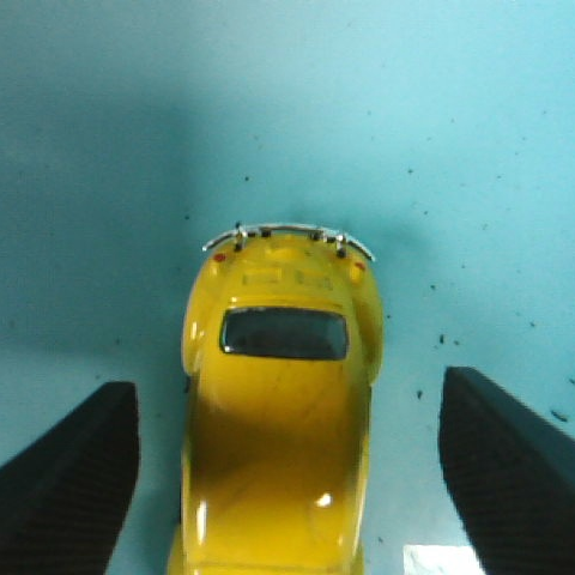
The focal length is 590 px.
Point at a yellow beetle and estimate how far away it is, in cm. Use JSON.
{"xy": [282, 338], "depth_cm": 12.3}
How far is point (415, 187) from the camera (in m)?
0.16
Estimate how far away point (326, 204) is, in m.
0.16
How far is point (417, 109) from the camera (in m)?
0.16
